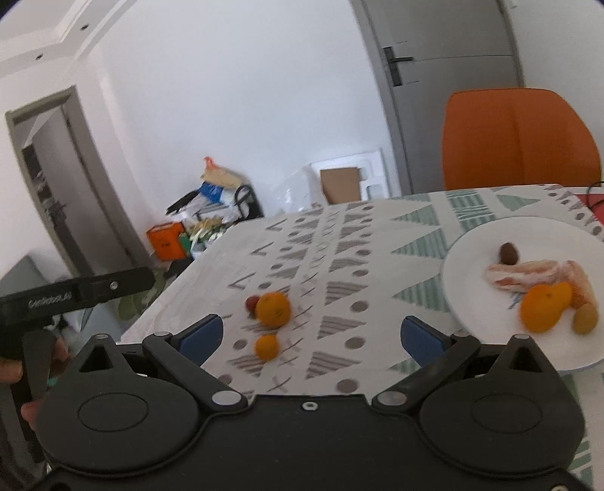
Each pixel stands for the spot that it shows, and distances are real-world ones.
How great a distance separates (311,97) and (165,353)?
1.712 metres

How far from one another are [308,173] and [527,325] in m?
1.599

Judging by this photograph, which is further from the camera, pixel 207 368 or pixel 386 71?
pixel 386 71

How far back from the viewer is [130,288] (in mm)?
186

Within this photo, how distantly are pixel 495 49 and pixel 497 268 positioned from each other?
1578 millimetres

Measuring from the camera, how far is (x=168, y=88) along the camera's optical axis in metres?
1.671

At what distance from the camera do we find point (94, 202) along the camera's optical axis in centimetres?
215.3

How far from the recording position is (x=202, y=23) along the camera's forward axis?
1335 millimetres

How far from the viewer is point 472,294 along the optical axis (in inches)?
9.05

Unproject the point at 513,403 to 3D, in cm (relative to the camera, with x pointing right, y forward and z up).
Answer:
(4.7, 4.5, -3.5)

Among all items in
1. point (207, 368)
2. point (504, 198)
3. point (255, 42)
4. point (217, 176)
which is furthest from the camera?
point (217, 176)

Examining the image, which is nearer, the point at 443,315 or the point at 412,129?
the point at 443,315

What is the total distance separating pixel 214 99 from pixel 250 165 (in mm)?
553

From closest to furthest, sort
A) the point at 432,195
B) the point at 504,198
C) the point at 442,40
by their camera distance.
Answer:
the point at 504,198, the point at 432,195, the point at 442,40

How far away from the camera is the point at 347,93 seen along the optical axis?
4.695 feet

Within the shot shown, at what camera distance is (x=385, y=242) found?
0.371m

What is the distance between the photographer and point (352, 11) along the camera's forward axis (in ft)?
3.711

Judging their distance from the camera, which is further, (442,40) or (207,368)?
(442,40)

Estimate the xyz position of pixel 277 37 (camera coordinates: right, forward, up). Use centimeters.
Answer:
(-19.6, 132.7, 126.8)

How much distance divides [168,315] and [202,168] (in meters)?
1.873

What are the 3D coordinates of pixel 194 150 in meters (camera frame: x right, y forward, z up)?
(-0.880, 1.925, 0.753)

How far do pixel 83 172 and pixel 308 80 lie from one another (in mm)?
2253

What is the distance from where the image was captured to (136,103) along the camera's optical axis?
1.795m
